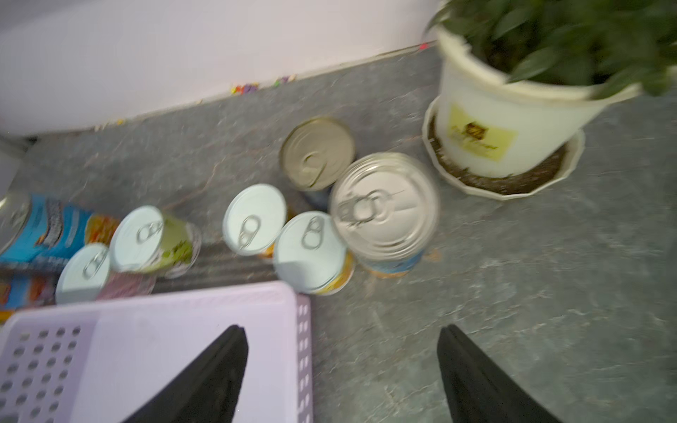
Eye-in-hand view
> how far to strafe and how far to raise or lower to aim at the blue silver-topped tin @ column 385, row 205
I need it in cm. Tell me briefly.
Roughly 3.4 centimetres right and 0.4 centimetres up.
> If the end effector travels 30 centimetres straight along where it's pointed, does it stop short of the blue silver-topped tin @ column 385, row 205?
nope
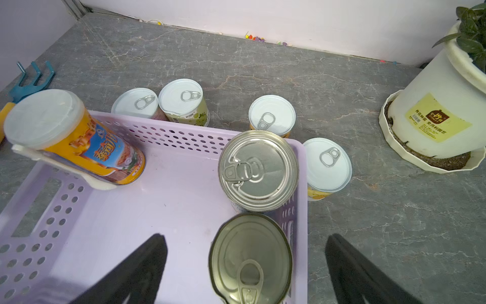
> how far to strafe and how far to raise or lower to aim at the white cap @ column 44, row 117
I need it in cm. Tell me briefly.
Roughly 19.9 centimetres left and 3.7 centimetres up.
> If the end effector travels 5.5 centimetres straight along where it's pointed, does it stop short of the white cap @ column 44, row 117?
yep
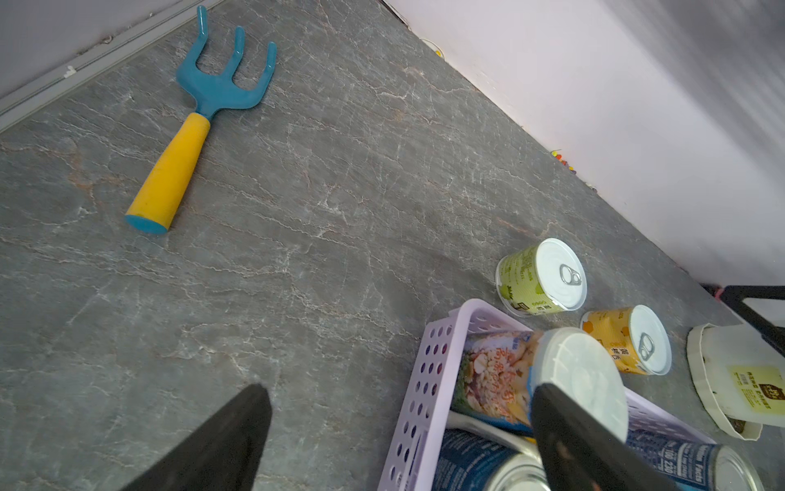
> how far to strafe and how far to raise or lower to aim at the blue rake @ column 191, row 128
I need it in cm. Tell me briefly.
Roughly 17.4 centimetres left and 6.3 centimetres up.
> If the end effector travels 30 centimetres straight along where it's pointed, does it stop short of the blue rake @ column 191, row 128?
nope
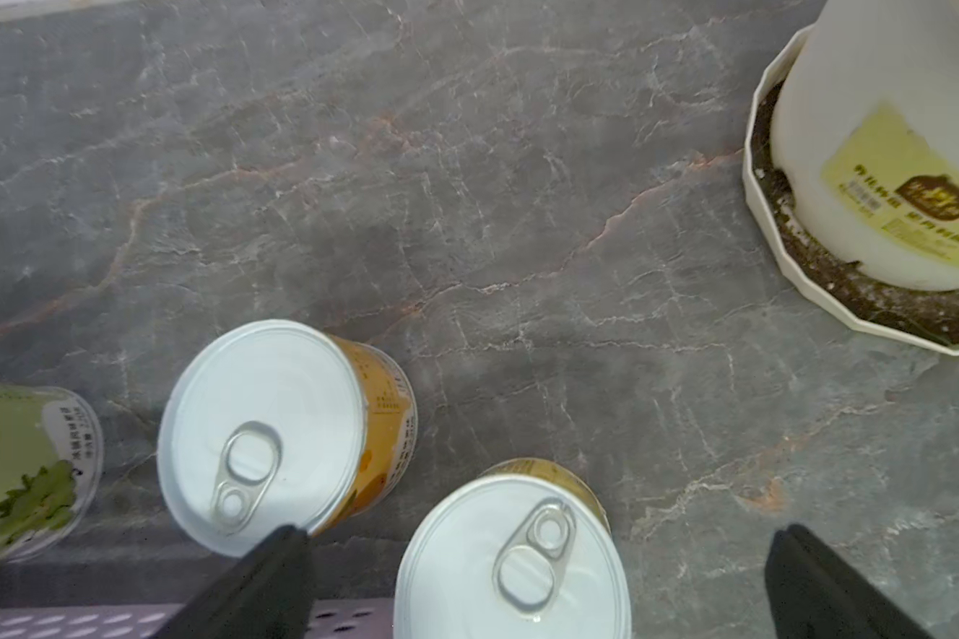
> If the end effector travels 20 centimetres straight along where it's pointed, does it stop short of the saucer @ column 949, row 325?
nope
